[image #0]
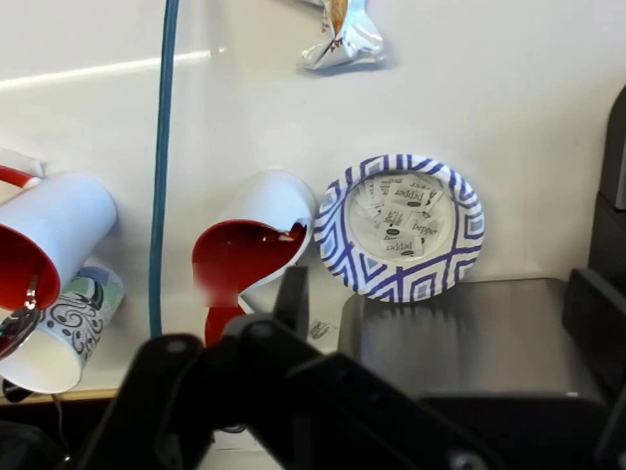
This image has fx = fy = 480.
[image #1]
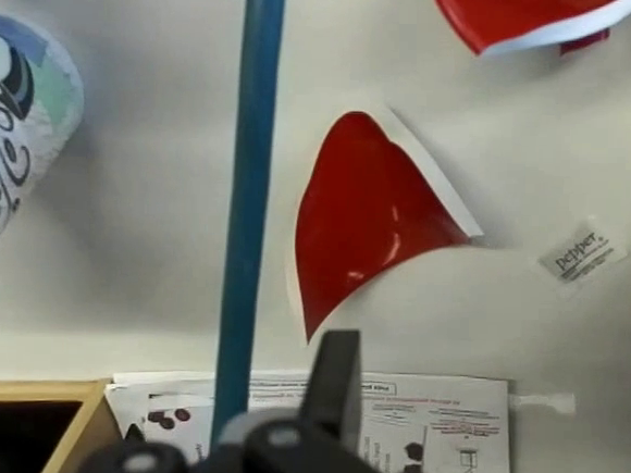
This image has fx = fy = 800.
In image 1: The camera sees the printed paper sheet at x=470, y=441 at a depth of 15.9 inches.
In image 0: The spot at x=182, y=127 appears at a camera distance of 17.2 inches.
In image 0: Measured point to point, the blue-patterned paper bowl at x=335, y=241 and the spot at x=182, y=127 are 6.7 inches apart.
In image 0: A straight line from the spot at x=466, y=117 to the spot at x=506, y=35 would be 2.7 inches long.
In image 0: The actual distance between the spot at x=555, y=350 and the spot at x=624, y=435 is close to 14.1 inches.
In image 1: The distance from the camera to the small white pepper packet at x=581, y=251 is 13.4 inches.
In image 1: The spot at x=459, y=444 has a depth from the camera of 16.1 inches.
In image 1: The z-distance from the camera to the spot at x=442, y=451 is 16.3 inches.
